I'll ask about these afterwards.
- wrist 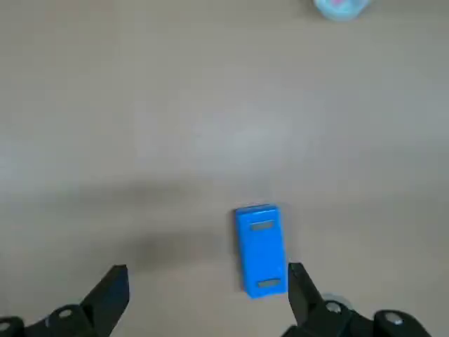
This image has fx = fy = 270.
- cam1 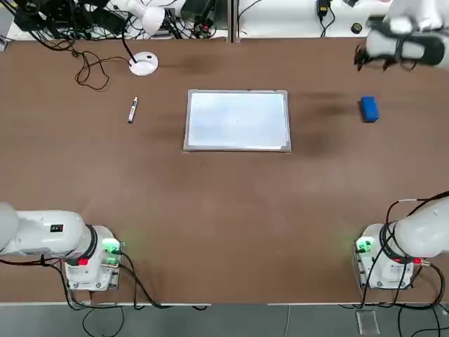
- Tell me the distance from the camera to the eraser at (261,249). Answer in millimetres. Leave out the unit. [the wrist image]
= 339
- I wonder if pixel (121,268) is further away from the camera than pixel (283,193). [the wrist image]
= no
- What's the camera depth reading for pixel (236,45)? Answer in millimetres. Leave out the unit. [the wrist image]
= 360
